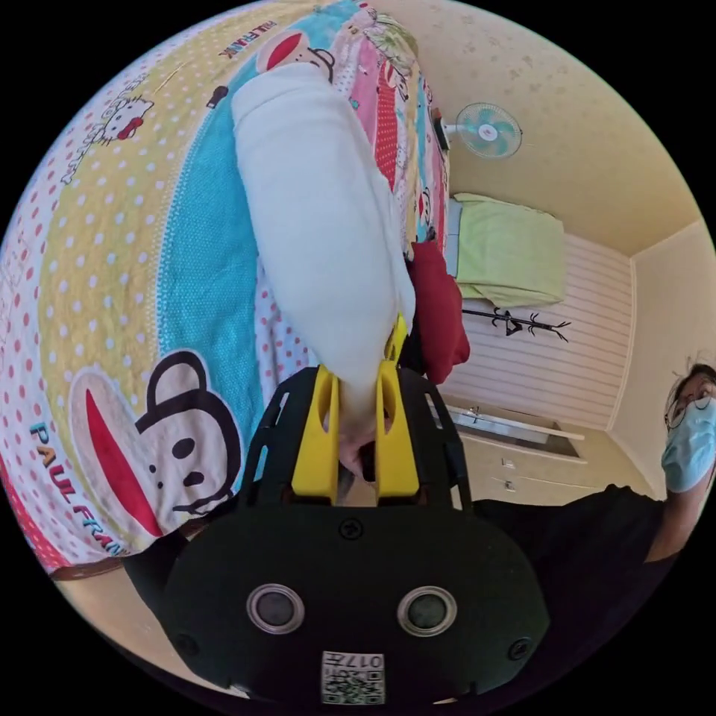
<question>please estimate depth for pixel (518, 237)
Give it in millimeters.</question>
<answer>1430 mm</answer>
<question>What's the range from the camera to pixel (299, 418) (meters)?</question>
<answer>0.084 m</answer>
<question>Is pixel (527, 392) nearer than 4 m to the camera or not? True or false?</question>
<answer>True</answer>
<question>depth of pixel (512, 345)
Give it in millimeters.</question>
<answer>1991 mm</answer>
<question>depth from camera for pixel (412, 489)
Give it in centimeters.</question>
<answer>6.1 cm</answer>
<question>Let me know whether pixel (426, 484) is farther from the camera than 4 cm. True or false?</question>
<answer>True</answer>
